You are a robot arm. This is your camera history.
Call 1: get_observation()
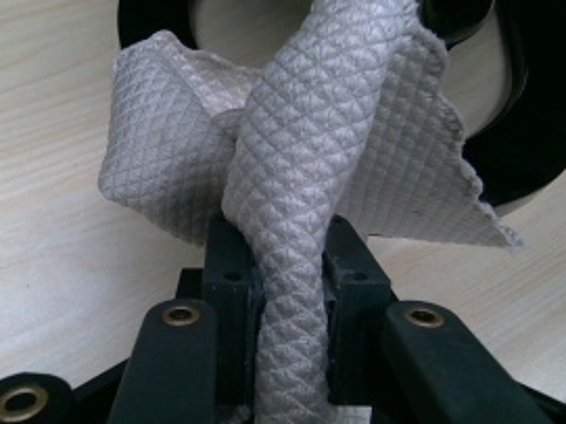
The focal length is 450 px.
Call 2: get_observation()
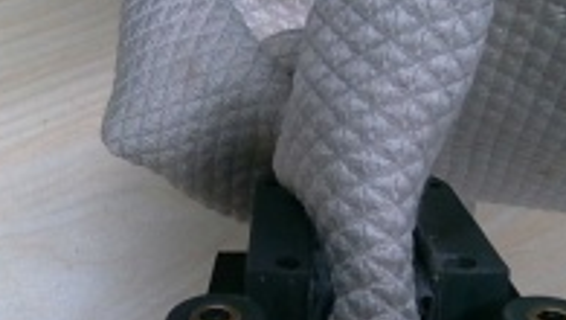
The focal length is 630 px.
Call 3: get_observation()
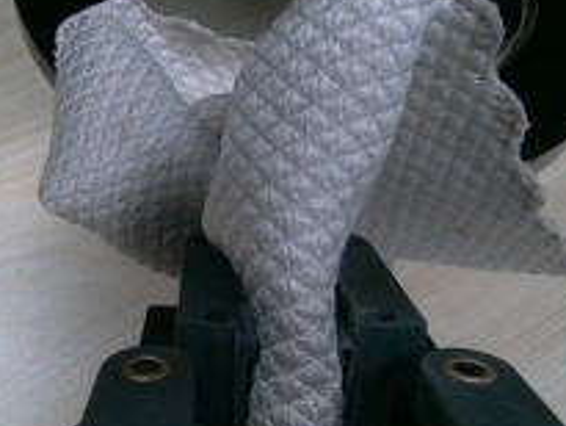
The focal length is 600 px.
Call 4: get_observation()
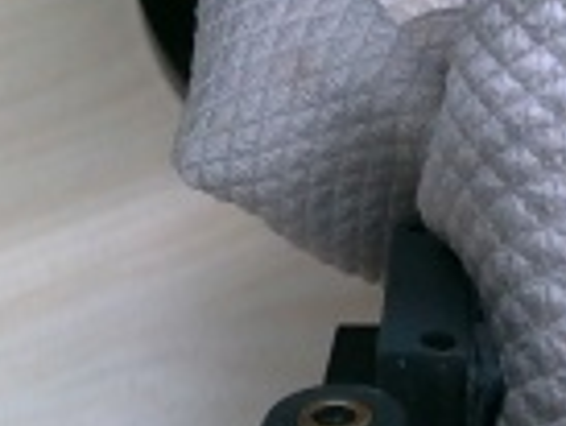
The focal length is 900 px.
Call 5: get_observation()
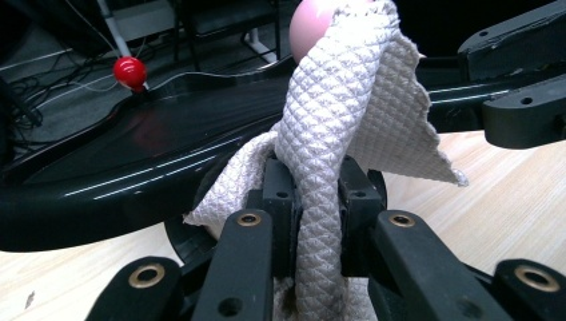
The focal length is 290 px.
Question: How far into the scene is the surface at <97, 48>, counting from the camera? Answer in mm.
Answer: 1768

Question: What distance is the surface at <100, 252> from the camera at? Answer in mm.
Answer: 319

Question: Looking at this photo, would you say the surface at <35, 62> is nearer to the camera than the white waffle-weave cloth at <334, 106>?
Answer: no

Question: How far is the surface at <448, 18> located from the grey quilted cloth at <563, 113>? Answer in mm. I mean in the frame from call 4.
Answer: 35

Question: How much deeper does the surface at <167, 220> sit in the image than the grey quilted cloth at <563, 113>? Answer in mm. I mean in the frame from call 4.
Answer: 169

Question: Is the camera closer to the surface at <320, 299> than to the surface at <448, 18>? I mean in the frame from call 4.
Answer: no

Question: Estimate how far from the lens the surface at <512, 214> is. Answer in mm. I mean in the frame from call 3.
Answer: 112

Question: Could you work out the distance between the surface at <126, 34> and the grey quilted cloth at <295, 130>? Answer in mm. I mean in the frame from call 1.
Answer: 199

